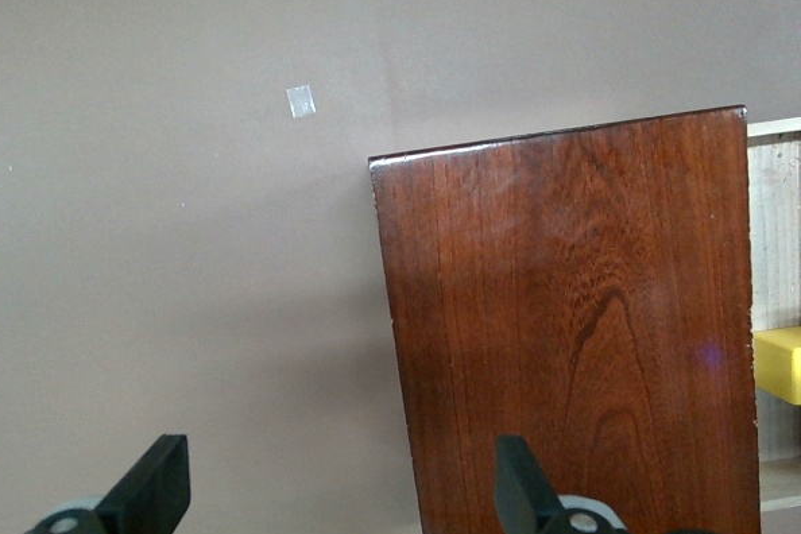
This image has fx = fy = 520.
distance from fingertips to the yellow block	43.4cm
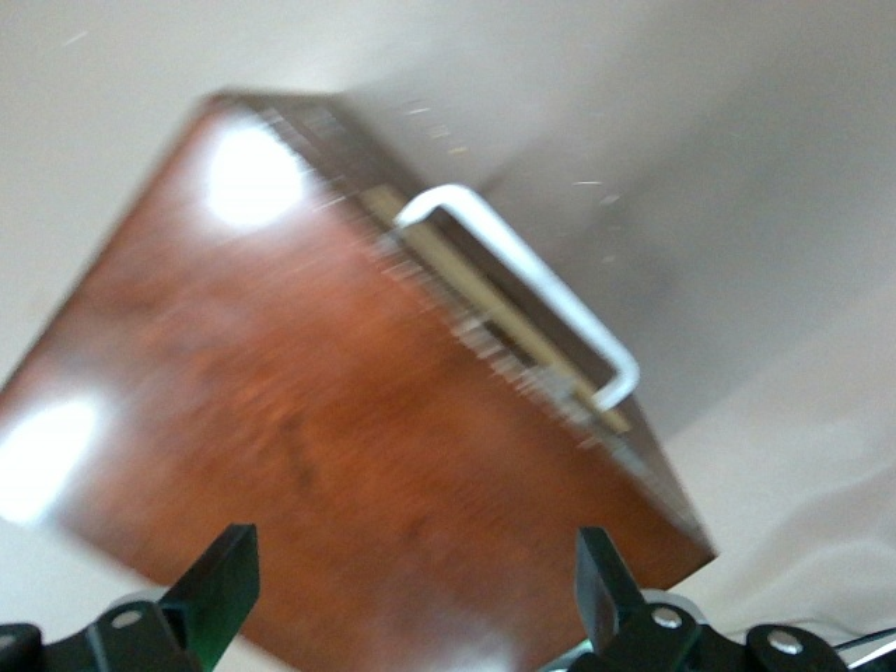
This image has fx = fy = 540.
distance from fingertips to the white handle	18.8cm
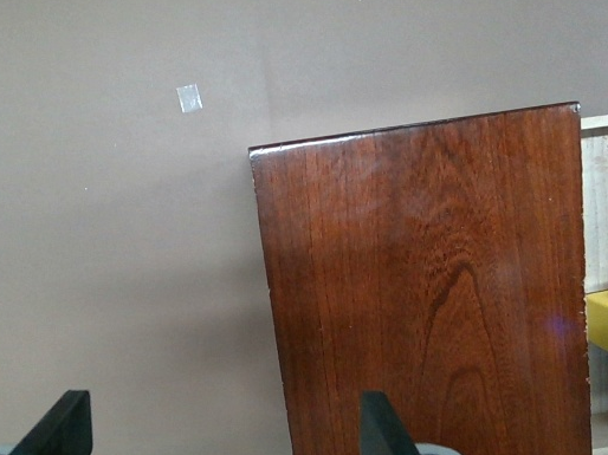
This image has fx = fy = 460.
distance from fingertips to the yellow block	43.5cm
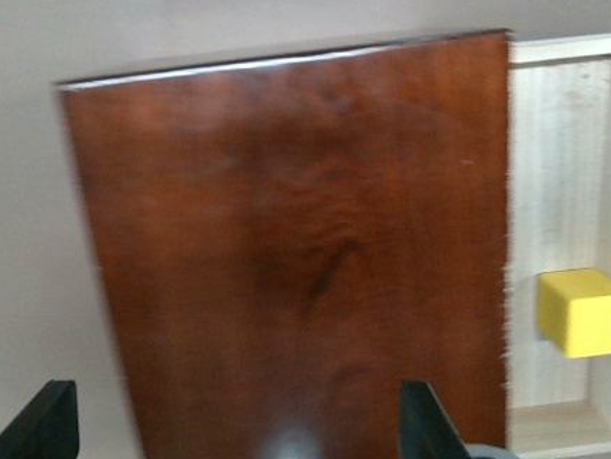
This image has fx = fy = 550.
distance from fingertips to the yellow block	33.2cm
